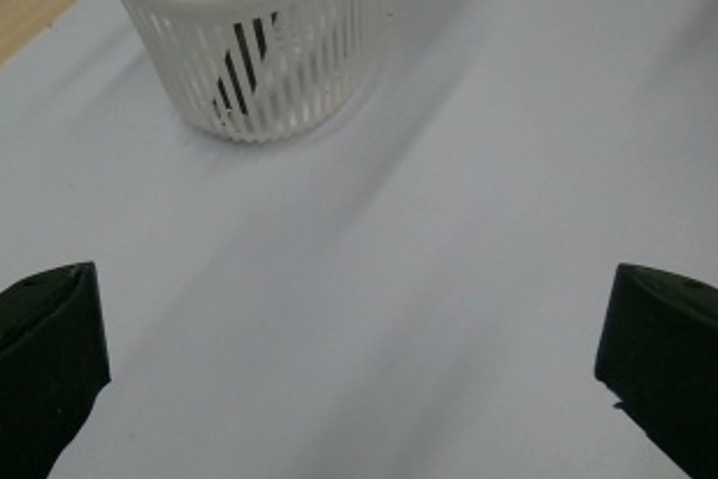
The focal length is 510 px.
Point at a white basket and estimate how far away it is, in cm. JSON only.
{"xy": [263, 61], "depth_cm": 21.3}
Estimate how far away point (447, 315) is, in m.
0.220
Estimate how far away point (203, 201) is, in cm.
25.6
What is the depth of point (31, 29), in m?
0.357
